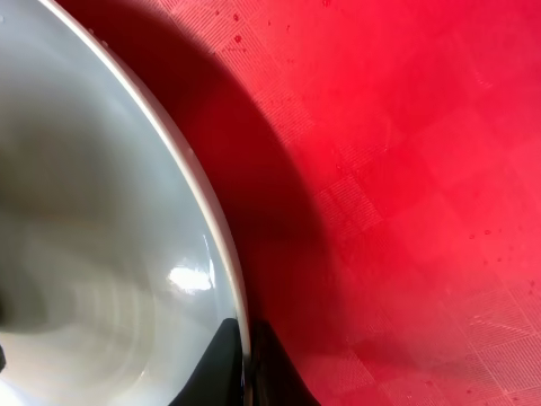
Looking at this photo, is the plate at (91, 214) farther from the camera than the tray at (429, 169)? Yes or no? Yes.
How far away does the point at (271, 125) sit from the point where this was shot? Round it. Approximately 8 centimeters.
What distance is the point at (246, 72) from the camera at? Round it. Approximately 8 centimeters.
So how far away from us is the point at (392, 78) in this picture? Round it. Approximately 7 centimeters.
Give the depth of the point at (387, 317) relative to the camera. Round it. Approximately 9 centimeters.
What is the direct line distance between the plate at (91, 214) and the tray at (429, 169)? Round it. Approximately 9 centimeters.
